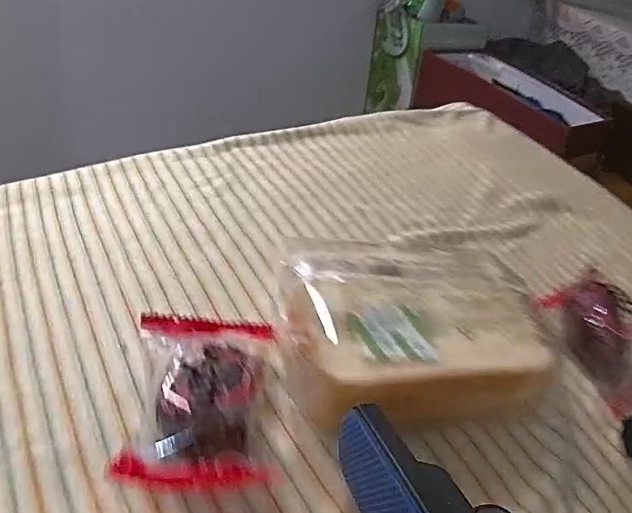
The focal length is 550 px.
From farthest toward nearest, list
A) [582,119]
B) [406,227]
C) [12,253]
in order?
[582,119]
[406,227]
[12,253]

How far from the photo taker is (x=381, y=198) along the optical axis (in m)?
0.330

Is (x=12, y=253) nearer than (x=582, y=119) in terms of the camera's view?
Yes

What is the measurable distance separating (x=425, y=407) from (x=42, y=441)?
13.6 cm

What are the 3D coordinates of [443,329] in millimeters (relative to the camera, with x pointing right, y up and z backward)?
(49, -26, -202)

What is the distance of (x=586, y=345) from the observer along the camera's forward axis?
232 mm

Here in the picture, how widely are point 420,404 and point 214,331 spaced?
84mm

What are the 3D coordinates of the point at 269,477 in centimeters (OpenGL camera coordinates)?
(-1.3, -7.3, -17.1)

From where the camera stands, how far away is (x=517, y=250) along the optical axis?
31.0 centimetres

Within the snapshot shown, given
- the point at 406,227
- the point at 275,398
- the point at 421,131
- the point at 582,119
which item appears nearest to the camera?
the point at 275,398

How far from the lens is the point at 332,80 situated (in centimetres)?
92.2

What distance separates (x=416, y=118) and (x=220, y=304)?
10.47 inches

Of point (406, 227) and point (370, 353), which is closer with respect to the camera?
point (370, 353)

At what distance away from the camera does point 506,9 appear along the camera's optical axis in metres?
1.077

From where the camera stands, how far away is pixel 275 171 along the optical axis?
1.103 feet

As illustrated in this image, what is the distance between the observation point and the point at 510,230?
12.73 inches

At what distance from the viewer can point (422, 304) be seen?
21.0cm

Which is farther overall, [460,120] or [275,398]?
[460,120]

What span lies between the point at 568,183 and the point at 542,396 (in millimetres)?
221

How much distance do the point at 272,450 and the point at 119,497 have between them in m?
0.055

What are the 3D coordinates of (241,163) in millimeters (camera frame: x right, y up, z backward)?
(-46, 58, -338)

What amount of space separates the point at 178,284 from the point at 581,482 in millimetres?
195

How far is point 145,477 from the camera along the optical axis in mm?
143
